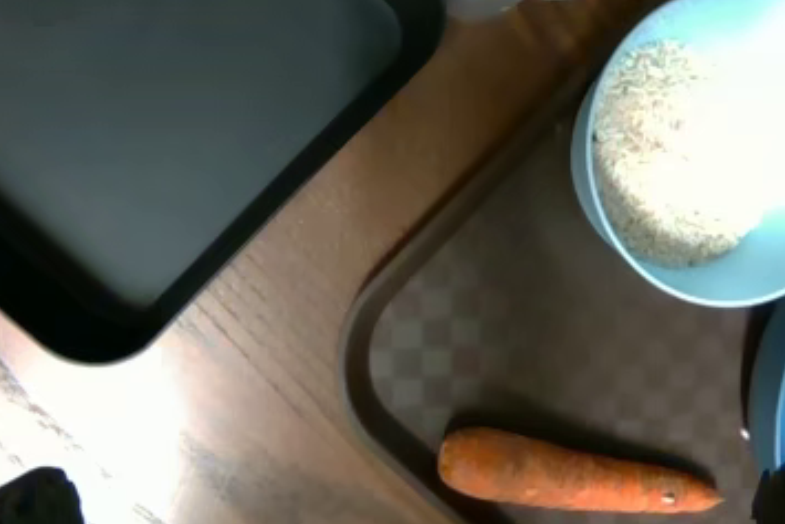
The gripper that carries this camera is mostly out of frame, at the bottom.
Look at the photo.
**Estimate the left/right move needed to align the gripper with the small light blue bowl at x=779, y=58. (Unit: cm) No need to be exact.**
15 centimeters right

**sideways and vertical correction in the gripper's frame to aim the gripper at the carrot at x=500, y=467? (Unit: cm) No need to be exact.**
3 centimeters right, 13 centimeters down

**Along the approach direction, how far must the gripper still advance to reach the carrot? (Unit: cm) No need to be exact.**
14 centimeters

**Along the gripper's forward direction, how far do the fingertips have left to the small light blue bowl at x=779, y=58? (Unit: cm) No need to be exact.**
22 centimeters

